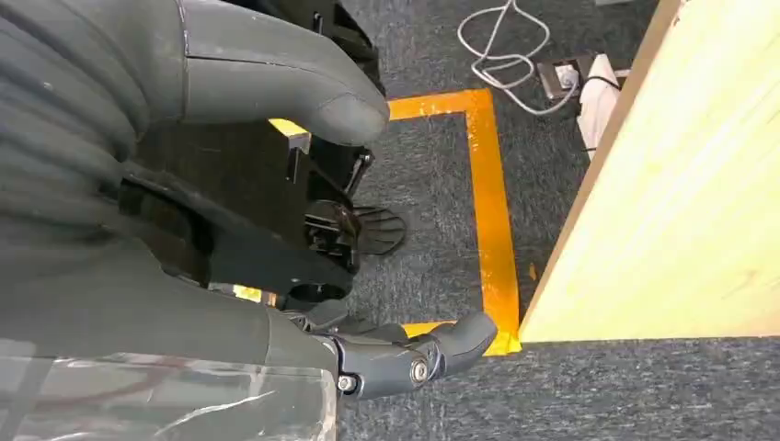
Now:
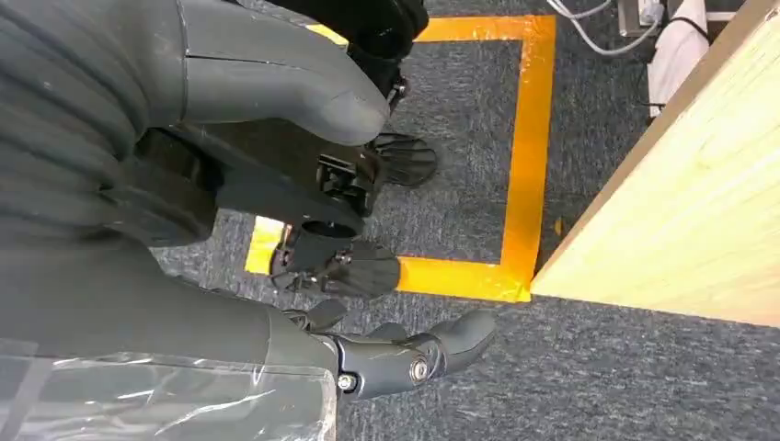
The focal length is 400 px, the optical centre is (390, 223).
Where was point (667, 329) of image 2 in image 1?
[658, 356]
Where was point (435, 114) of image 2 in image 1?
[396, 184]
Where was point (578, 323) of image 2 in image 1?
[572, 365]
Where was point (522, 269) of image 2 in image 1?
[507, 320]
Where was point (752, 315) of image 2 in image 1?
[730, 326]
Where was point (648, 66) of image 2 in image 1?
[578, 119]
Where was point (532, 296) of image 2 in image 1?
[522, 345]
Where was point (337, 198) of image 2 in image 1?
[324, 257]
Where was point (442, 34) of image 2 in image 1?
[392, 114]
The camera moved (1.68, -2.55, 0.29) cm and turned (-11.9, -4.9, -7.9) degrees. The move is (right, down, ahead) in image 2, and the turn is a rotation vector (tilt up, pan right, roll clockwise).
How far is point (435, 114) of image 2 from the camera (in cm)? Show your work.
In image 1: (396, 184)
Lens distortion: small
With the camera's turn undone = (396, 184) rotated by (11.9, 4.9, 7.9) degrees = (443, 101)
Shift in y = 101 − 114 = -13 px
Pixels from centre = 101 − 223 = -122 px
Depth = (focal length × move down − pixels from centre × move ahead) ÷ shift = (400 × (-2.55) − (-122) × 0.29) ÷ (-13) = (-1020 − (-35.38)) ÷ (-13) = -984.62 ÷ (-13) = 75.7 cm
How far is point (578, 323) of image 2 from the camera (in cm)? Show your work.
In image 1: (572, 365)
Lens distortion: small
With the camera's turn undone = (572, 365) rotated by (11.9, 4.9, 7.9) degrees = (587, 306)
Shift in y = 306 − 323 = -17 px
Pixels from centre = 306 − 223 = 83 px
Depth = (focal length × move down − pixels from centre × move ahead) ÷ shift = (400 × (-2.55) − 83 × 0.29) ÷ (-17) = (-1020 − 24.07) ÷ (-17) = -1044.07 ÷ (-17) = 61.4 cm
